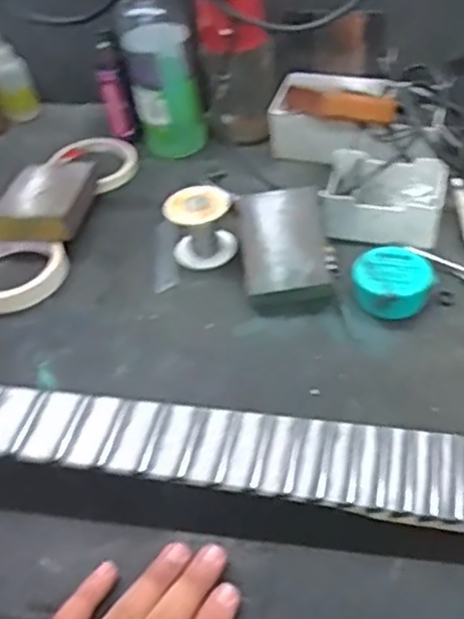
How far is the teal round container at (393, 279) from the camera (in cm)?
57.5
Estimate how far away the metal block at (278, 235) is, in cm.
59.7
